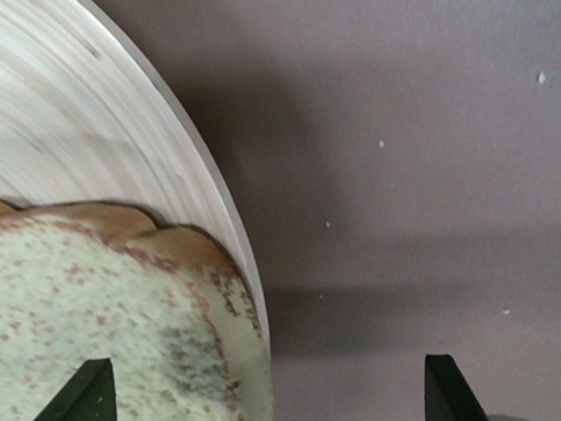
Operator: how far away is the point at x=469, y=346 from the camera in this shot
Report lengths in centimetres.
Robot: 19.9 cm.
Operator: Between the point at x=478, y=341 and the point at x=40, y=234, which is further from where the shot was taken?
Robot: The point at x=478, y=341.
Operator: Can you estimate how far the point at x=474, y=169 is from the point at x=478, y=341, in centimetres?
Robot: 6.7 cm.
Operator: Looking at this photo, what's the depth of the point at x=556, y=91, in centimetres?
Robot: 16.6 cm.
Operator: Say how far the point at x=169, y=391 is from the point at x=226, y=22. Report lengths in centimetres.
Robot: 12.5 cm.
